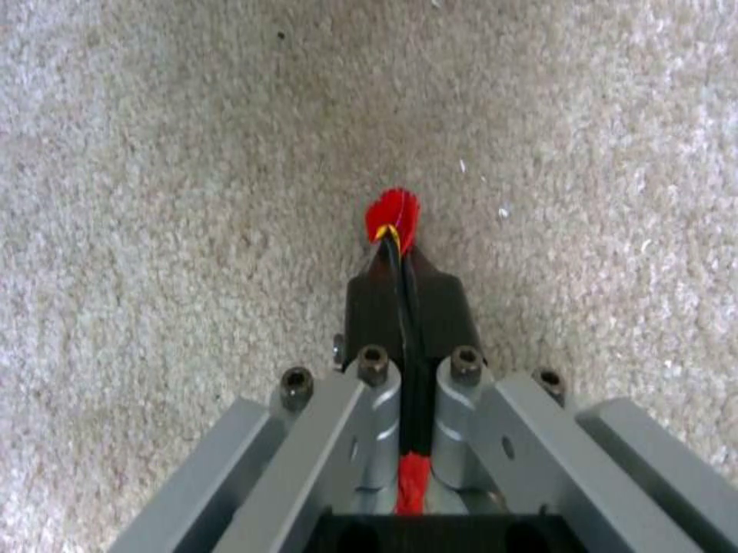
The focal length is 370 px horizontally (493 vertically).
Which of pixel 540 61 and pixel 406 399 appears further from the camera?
pixel 540 61

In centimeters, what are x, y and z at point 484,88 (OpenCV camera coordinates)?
(4.1, -4.9, 13.1)

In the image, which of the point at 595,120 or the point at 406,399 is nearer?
the point at 406,399

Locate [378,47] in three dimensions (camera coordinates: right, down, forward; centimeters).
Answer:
(0.4, -6.2, 13.4)

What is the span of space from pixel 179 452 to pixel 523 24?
165 millimetres

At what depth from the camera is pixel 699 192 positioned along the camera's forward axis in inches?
4.84

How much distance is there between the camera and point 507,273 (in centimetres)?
12.8

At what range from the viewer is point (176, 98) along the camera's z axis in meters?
0.14

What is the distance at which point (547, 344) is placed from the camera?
12.6 cm

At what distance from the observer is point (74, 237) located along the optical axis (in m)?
0.14

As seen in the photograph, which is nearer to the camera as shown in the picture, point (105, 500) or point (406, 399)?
point (406, 399)

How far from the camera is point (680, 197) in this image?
0.405 feet

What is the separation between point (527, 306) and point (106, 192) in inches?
6.13

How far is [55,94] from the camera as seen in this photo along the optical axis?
0.14 meters

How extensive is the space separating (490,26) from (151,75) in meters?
0.12

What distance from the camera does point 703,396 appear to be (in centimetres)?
12.1

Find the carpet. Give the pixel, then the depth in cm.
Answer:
(154, 193), 13.8 cm

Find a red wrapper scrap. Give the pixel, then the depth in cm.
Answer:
(393, 217), 12.6 cm

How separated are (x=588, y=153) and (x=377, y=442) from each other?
10.1cm
